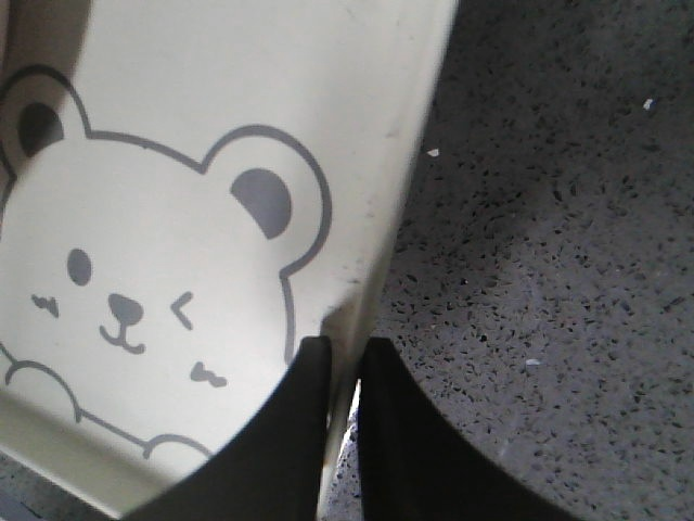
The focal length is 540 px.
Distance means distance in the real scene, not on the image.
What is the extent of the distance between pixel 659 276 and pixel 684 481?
0.068m

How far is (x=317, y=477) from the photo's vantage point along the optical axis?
0.230ft

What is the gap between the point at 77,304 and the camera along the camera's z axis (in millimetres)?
148

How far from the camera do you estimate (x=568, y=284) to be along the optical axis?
0.592 ft

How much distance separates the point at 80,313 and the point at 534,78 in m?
0.156

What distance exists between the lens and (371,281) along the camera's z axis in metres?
0.117

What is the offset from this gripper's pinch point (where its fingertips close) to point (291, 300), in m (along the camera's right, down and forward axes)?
(-0.013, -0.016, 0.004)

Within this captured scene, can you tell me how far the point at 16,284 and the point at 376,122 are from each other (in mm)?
117

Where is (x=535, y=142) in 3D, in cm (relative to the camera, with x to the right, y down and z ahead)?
(6.3, -3.3, 17.9)

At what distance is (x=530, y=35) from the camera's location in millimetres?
176

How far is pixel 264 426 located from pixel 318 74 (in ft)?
0.235

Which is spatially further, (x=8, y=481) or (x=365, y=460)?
(x=8, y=481)

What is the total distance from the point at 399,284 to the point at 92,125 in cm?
11.5

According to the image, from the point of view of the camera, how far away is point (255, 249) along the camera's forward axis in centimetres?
12.6

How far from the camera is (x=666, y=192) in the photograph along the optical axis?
16.8 centimetres

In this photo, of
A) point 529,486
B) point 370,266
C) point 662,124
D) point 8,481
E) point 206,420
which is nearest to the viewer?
point 370,266

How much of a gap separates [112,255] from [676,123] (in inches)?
6.65

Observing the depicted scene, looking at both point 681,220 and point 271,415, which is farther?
point 681,220

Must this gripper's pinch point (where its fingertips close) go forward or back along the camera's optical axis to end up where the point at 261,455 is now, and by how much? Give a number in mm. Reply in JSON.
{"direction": "back", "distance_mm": 49}

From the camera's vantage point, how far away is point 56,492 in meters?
0.273

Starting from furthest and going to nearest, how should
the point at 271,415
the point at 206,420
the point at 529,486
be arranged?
the point at 529,486, the point at 206,420, the point at 271,415

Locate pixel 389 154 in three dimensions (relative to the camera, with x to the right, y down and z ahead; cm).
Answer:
(0.9, -1.8, 11.1)

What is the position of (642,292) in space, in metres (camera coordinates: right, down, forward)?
(0.095, 0.017, 0.173)

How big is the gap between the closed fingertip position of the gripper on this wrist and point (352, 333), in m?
0.009

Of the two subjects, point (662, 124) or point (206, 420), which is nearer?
point (206, 420)

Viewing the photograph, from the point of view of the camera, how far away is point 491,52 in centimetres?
18.0

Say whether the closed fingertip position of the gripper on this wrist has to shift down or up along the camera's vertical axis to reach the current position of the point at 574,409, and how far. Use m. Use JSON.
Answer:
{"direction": "down", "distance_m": 0.028}
